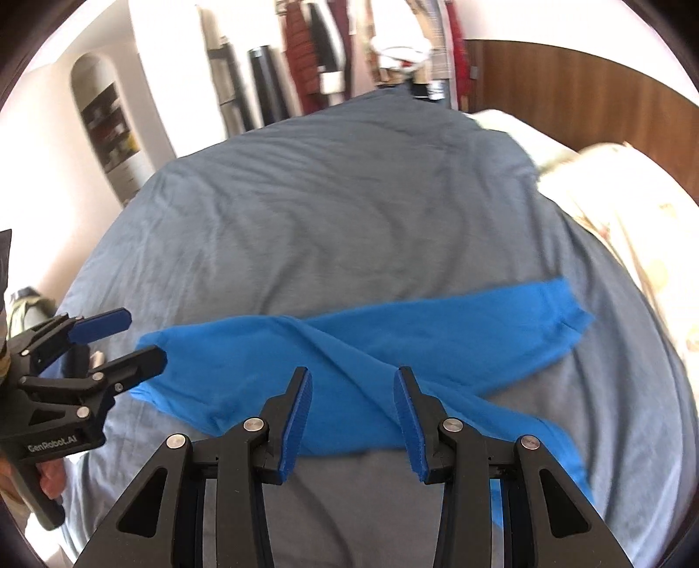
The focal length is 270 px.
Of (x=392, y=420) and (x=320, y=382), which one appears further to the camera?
(x=320, y=382)

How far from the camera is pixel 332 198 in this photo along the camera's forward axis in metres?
0.557

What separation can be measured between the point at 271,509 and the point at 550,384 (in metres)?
0.344

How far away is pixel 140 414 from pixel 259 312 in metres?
0.271

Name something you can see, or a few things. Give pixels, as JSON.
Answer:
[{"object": "rack", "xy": [384, 48]}, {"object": "arched wall shelf", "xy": [109, 126]}]

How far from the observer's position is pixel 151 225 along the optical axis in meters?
0.690

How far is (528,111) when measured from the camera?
729 mm

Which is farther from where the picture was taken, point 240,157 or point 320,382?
point 240,157

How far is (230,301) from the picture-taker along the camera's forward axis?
0.414 metres

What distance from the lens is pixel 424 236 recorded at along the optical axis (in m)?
0.427

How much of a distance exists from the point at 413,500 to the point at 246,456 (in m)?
0.229

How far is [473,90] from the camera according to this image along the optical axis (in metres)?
1.039

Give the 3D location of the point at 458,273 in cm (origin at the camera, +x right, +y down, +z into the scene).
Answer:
(15.4, -4.0, 36.6)

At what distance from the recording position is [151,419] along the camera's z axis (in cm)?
29.5

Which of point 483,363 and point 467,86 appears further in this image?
point 467,86

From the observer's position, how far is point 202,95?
1.197 meters

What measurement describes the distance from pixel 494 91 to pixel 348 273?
51.81 inches

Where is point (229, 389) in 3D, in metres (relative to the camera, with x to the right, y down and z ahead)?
(-0.154, 0.111, 0.302)
